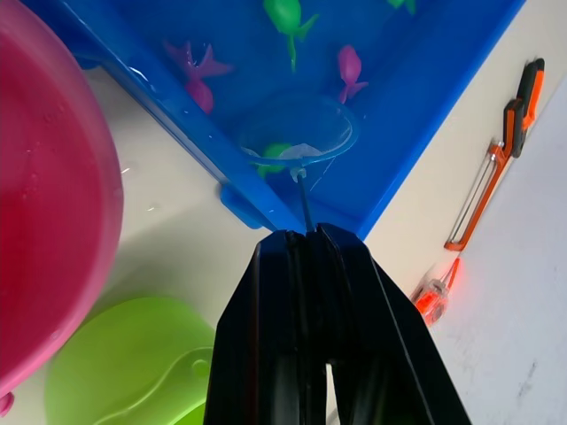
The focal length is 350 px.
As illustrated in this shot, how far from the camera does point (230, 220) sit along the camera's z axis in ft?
0.731

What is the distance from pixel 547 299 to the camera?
0.522 metres

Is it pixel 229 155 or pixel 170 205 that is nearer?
pixel 229 155

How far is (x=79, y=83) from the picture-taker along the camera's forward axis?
84 millimetres

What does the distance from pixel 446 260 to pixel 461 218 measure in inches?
2.68

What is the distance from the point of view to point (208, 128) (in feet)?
0.397

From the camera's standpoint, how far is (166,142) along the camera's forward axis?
0.175m

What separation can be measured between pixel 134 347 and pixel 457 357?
54.7cm

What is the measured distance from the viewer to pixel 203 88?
169 millimetres

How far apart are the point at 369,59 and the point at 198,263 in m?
0.182

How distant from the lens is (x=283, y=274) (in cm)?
6.7

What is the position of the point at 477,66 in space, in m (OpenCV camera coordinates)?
(0.128, -0.095, 0.225)

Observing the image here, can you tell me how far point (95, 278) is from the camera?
102 mm

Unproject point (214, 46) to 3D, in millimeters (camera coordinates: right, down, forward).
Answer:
(-33, -80, 167)

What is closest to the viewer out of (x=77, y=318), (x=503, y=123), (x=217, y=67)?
(x=77, y=318)

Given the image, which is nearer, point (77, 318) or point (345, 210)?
point (77, 318)

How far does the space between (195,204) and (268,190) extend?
71 millimetres
